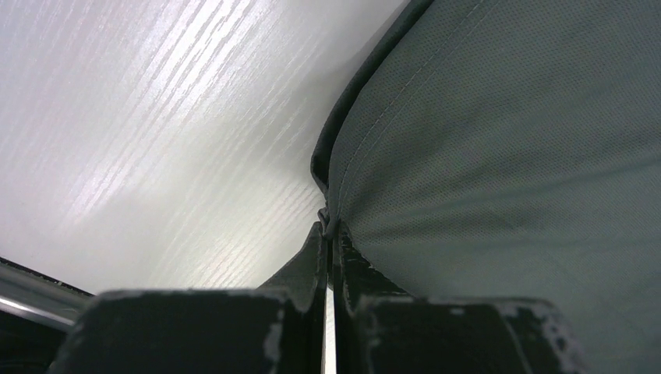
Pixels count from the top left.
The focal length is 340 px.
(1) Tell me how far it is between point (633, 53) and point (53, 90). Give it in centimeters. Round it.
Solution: 24 cm
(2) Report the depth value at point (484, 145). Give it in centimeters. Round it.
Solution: 16 cm
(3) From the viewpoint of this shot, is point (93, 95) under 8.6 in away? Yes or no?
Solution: Yes
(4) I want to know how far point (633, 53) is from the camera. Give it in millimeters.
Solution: 145 mm
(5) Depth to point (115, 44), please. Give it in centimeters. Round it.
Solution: 13 cm
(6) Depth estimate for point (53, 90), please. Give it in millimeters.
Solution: 136 mm
